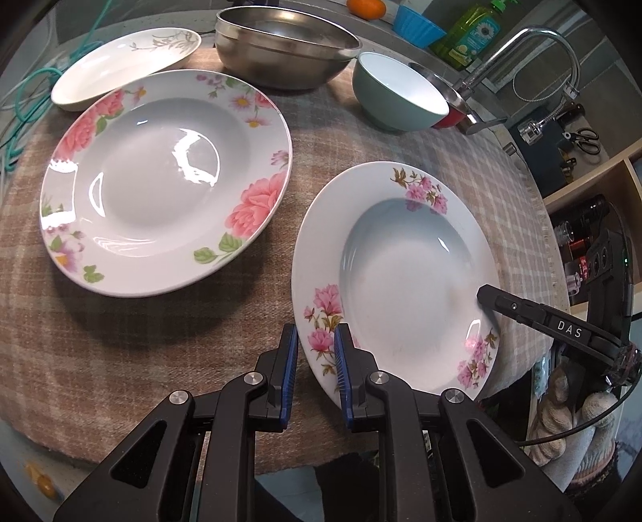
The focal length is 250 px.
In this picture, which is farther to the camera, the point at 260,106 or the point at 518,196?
the point at 518,196

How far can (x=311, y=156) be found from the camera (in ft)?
0.608

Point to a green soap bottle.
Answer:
[474, 31]

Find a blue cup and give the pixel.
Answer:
(417, 24)

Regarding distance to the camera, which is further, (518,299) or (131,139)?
(518,299)

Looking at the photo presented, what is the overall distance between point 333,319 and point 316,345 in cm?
1.8

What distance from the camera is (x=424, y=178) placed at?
0.187 metres

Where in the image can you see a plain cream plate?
[120, 64]

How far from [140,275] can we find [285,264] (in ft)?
0.289

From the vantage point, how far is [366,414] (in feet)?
0.210

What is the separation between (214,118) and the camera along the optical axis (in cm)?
15.0

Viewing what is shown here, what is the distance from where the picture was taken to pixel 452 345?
17.2 centimetres

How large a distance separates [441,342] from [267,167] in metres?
0.180

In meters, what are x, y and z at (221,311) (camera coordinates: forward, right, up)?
(0.133, -0.055, -0.026)

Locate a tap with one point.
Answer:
(519, 38)

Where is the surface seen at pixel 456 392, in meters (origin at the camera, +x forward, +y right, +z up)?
(0.064, 0.046, -0.041)

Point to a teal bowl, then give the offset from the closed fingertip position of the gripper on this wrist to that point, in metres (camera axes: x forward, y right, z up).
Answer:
(397,92), offset (0.035, 0.069, 0.184)

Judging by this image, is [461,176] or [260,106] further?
[461,176]

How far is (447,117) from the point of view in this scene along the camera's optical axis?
9.61 inches

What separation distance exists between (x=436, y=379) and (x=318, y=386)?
0.088 meters

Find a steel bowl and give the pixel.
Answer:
(280, 43)

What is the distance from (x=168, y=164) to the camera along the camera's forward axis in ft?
0.457

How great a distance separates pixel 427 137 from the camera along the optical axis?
265 millimetres
